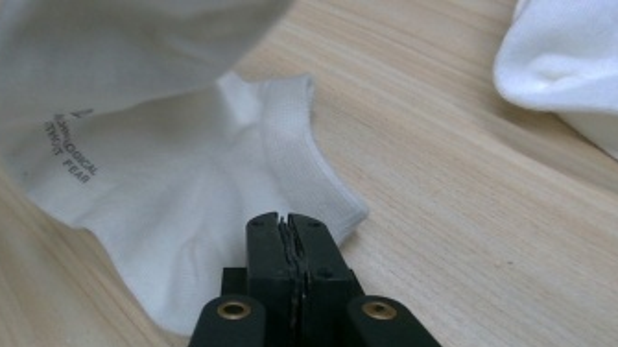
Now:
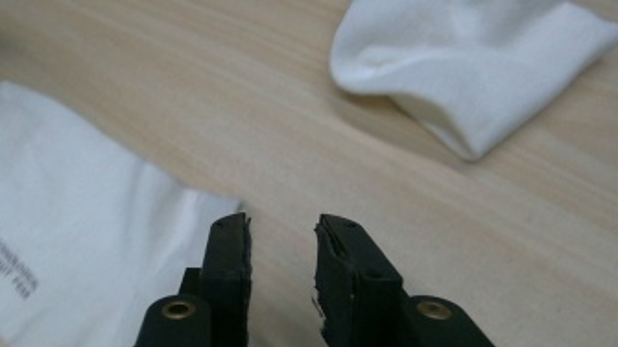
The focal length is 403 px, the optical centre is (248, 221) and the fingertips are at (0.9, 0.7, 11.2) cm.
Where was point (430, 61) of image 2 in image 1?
out of view
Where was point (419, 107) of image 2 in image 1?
[610, 131]
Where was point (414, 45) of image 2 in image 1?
[601, 57]
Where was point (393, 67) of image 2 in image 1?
[574, 81]
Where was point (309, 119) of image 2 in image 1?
[458, 136]
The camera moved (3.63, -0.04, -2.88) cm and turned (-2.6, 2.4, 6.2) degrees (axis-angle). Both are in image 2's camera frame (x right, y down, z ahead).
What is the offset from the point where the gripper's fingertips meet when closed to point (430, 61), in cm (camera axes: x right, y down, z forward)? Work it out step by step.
Match in image 1: out of view, so can't triangulate
Depth by eye ≈ 15.5 cm
Right of the camera = (x - centre x) * depth / focal length = (430 - 248) * 15.5 / 403 = 7.0 cm
Down from the camera = (y - centre y) * depth / focal length = (61 - 221) * 15.5 / 403 = -6.2 cm
From the fingertips = (right, down, depth) - fingertips = (7.0, -6.2, 15.5) - (0.9, 0.7, 11.2) = (6.1, -6.9, 4.3) cm
Between the fingers? no
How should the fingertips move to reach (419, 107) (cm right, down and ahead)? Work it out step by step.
Match in image 1: (610, 131)
Lens distortion: small
Without the rotation = (610, 131) rotated by (2.6, -2.4, -6.2) degrees = (573, 78)
Parallax in x = 573 - 419 = 154 px
Pixels from centre = 573 - 248 = 325 px
Depth = (focal length * move right - pixels from centre * move ahead) / parallax = (403 * 3.63 - 325 * (-2.88)) / 154 = (1462.89 - (-936)) / 154 = 2398.89 / 154 = 15.6 cm
Right of the camera = (x - centre x) * depth / focal length = (419 - 248) * 15.6 / 403 = 6.6 cm
Down from the camera = (y - centre y) * depth / focal length = (107 - 221) * 15.6 / 403 = -4.4 cm
From the fingertips = (right, down, depth) - fingertips = (6.6, -4.4, 15.6) - (0.9, 0.7, 11.2) = (5.7, -5.1, 4.4) cm
Between the fingers? no
